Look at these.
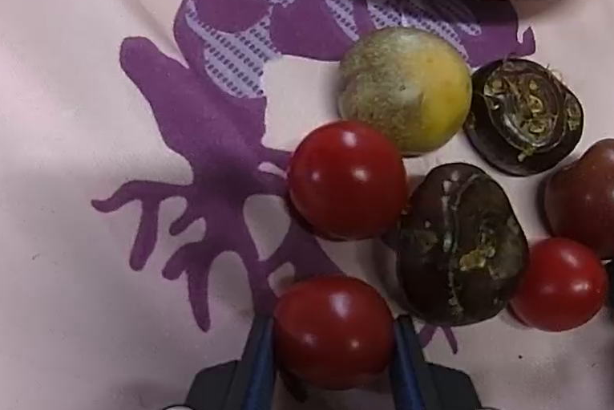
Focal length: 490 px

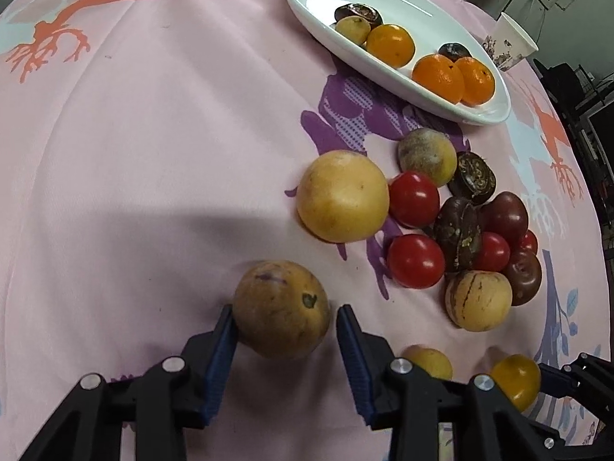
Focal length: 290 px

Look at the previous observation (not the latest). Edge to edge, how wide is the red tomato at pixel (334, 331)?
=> 2.8 cm
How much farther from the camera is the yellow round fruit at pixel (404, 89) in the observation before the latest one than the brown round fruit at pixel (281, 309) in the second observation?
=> 2.9 cm
